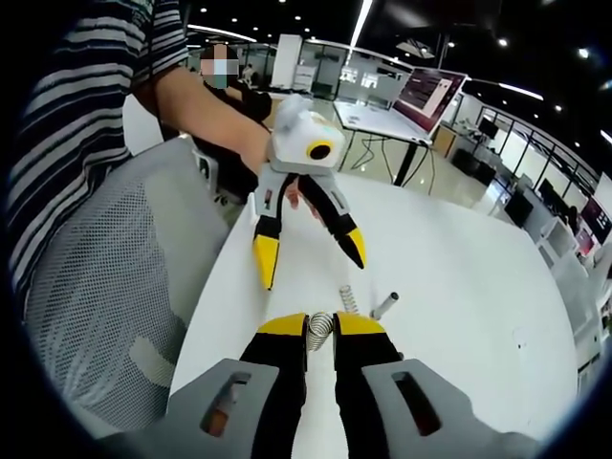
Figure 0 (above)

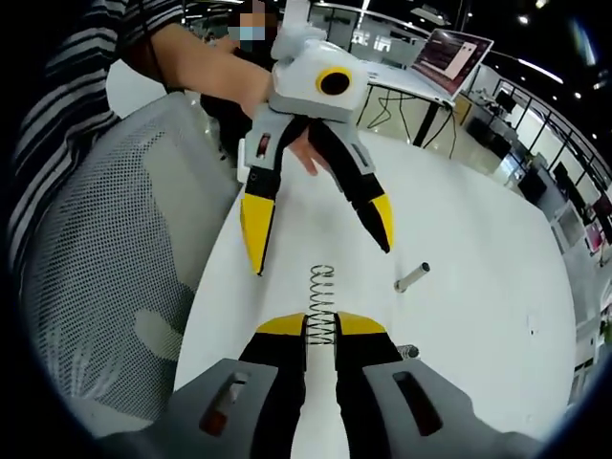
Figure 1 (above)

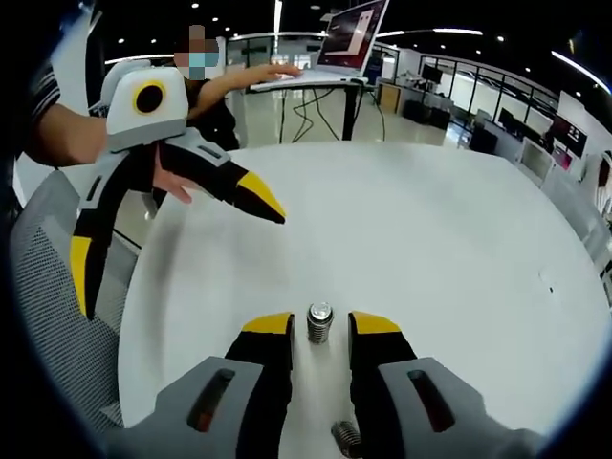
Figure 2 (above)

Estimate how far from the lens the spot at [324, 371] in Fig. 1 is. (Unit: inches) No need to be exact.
approximately 6 inches
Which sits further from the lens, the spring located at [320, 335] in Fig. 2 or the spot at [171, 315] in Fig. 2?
the spot at [171, 315] in Fig. 2
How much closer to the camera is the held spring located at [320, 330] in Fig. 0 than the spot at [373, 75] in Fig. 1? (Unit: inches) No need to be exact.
11 inches
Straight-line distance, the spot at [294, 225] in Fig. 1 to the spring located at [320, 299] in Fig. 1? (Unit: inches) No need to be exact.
approximately 4 inches
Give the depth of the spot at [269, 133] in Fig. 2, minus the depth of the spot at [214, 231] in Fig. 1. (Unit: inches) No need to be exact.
89 inches
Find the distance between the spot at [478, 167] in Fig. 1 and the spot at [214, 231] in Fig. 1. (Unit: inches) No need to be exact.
approximately 141 inches
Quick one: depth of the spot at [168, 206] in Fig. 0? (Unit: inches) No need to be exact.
approximately 8 inches
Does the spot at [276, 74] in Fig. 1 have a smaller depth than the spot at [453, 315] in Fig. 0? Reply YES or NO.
YES
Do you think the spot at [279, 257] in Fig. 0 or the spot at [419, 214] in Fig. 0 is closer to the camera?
the spot at [279, 257] in Fig. 0
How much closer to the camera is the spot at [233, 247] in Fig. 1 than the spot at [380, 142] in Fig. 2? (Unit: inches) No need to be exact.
9 inches
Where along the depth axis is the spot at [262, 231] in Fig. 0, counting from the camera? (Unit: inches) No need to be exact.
approximately 7 inches
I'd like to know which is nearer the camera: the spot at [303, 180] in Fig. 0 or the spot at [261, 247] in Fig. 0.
the spot at [261, 247] in Fig. 0
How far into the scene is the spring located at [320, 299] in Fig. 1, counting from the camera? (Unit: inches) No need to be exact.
approximately 8 inches
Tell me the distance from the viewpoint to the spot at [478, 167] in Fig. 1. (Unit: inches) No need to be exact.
approximately 92 inches
